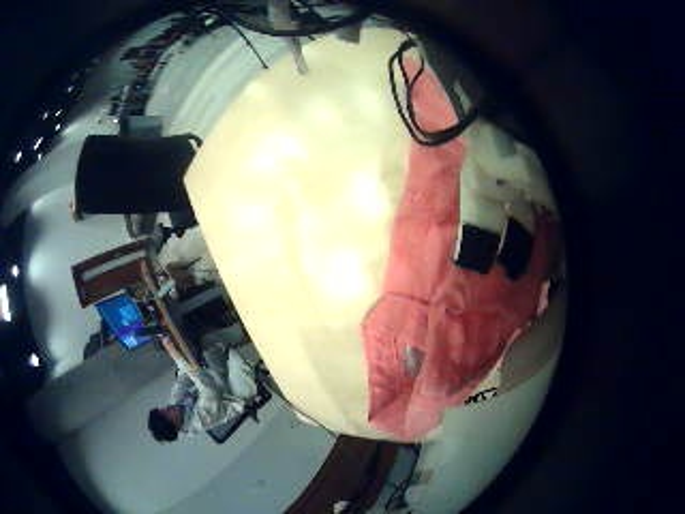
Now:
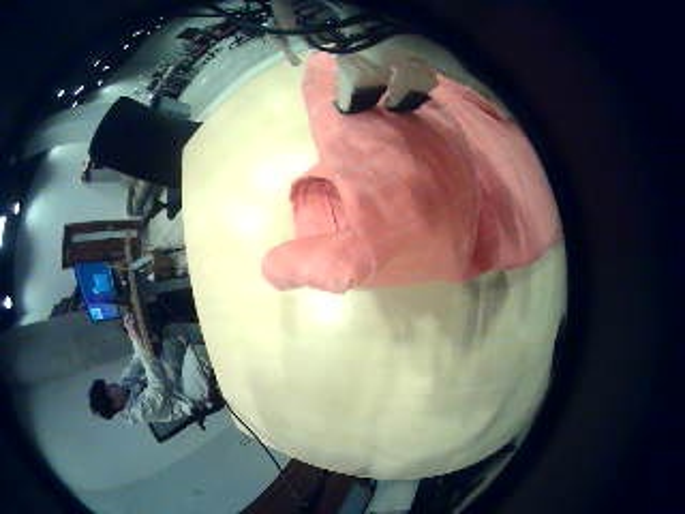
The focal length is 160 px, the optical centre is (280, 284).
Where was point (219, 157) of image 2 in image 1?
[239, 197]
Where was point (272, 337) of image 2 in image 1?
[334, 357]
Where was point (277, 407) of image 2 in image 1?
[339, 402]
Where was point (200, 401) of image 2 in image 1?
[250, 397]
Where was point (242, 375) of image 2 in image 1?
[306, 383]
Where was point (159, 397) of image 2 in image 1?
[213, 404]
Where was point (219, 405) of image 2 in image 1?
[267, 396]
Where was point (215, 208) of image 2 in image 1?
[252, 253]
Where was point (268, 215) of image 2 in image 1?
[319, 267]
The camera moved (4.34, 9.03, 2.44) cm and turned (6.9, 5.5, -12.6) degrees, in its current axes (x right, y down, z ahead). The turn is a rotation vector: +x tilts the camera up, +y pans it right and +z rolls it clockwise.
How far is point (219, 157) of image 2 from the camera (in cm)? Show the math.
In image 1: (239, 197)
Lens distortion: too large to triangulate
Depth: about 21.0 cm
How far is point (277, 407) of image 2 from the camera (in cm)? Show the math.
In image 1: (339, 402)
Lens distortion: too large to triangulate
Depth: about 22.4 cm
